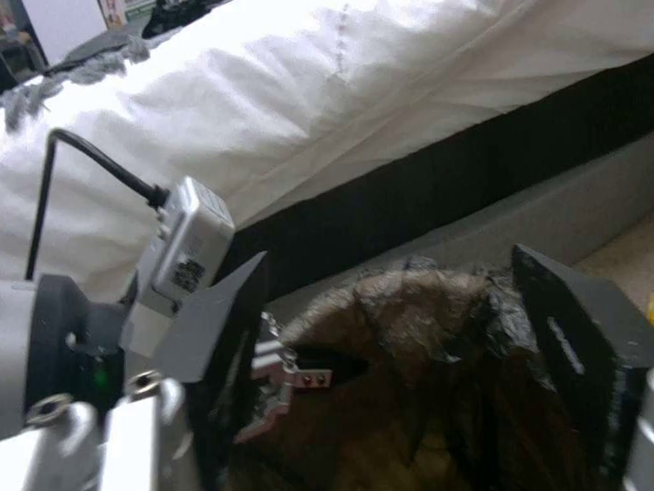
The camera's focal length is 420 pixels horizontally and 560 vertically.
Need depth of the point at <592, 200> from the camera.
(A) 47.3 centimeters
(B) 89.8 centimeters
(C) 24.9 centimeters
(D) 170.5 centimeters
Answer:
B
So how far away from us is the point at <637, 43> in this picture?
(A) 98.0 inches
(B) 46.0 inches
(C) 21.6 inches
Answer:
C
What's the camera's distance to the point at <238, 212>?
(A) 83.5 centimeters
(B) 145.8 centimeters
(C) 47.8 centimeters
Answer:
C
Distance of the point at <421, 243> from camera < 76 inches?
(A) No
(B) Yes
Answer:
B
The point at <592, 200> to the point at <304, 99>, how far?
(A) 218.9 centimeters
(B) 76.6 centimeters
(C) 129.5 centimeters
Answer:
B
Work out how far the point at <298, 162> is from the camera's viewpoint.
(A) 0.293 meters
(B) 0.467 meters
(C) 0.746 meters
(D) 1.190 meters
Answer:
B
